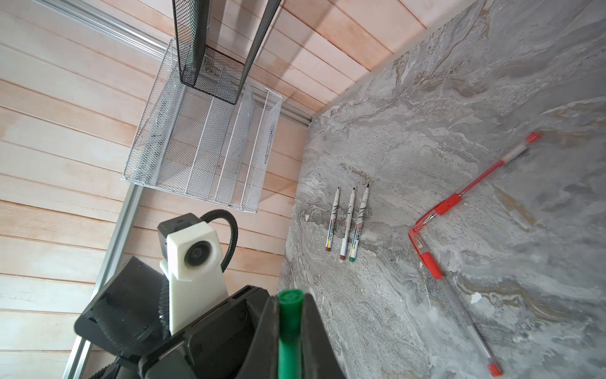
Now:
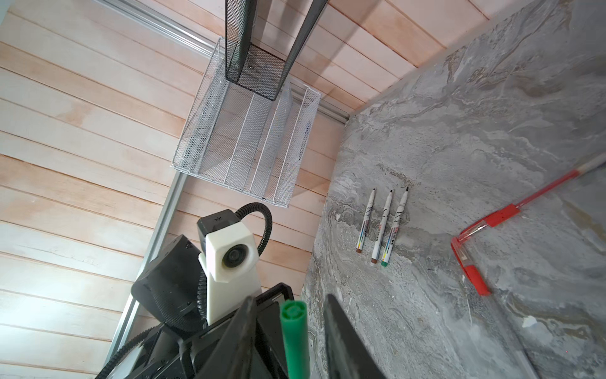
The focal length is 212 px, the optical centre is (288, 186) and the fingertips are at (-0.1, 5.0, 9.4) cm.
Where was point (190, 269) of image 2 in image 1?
[145, 290]
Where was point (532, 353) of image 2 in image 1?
[480, 326]
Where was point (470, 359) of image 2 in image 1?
[431, 340]
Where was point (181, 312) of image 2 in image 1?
[138, 339]
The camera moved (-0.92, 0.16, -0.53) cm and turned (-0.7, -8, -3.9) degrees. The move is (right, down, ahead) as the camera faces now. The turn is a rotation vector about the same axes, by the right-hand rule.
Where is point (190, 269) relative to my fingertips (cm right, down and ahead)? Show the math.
Match in image 1: (145, 290)
Lens distortion: small
Corrected for the turn = (145, 290) rotated by (0.7, 8, 3.9) degrees = (179, 271)
Disparity in x = 179 − 190 = -11 px
Pixels from centre = 179 − 288 = -109 px
Depth = (focal length × move right − pixels from centre × move ahead) / disparity = (212 × (-0.92) − (-109) × (-0.53)) / (-11) = (-195.04 − 57.77) / (-11) = -252.81 / (-11) = 23.0 cm
Right of the camera ≈ -10.6 cm
Down from the camera ≈ 8.5 cm
From the fingertips = (right, down, depth) − fingertips = (-10.6, 8.5, 23.0) − (-0.1, 5.0, 9.4) = (-10.5, 3.5, 13.6) cm
Between the fingers? no
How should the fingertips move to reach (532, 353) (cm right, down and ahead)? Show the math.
Match in image 1: (480, 326)
Lens distortion: small
Corrected for the turn = (480, 326) rotated by (0.7, 8, 3.9) degrees = (528, 359)
Disparity in y = 359 − 353 = 6 px, too small to triangulate
Estimated depth ≈ 18.8 cm
Right of the camera ≈ 21.8 cm
Down from the camera ≈ 13.9 cm
From the fingertips = (right, down, depth) − fingertips = (21.8, 13.9, 18.8) − (-0.1, 5.0, 9.4) = (21.9, 8.9, 9.4) cm
Between the fingers? no
